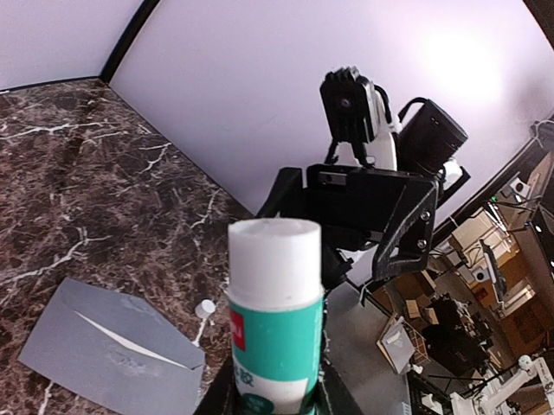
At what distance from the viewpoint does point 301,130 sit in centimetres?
71.5

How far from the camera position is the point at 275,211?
219 mm

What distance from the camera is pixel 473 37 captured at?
52.1 cm

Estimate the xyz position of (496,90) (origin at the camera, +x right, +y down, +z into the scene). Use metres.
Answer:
(0.573, -0.300, 0.557)

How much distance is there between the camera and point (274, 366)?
0.063m

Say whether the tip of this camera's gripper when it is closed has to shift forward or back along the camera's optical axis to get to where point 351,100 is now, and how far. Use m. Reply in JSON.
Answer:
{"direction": "forward", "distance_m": 0.100}

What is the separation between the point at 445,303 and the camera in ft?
10.275

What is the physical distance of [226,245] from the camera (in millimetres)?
602

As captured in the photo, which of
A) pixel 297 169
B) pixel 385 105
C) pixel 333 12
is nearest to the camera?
pixel 385 105

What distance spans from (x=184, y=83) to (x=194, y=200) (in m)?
0.334

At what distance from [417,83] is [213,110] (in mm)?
518

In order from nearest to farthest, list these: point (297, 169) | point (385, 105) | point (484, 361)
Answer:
1. point (385, 105)
2. point (297, 169)
3. point (484, 361)

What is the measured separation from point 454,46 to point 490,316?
5.758 meters

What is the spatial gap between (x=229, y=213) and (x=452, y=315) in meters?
3.413

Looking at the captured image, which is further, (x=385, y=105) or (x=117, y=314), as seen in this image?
(x=117, y=314)

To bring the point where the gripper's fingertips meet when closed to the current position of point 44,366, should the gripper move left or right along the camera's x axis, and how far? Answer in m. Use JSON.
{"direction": "left", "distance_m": 0.243}

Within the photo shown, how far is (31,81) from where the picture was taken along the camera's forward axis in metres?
0.477

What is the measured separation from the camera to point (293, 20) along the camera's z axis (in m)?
0.607

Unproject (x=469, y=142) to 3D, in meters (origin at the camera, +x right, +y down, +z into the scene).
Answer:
(0.512, -0.171, 0.629)

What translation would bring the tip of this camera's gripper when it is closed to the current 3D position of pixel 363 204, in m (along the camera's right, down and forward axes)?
(0.070, -0.057, 0.132)

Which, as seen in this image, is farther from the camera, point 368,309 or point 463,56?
point 368,309

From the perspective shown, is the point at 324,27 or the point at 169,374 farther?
the point at 324,27

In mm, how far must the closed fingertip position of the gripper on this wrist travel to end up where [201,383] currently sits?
330

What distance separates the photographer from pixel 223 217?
2.167 ft

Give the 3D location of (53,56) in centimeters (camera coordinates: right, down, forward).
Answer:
(-49.2, -34.6, 48.8)

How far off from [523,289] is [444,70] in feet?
18.877

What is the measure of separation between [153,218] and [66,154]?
0.671ft
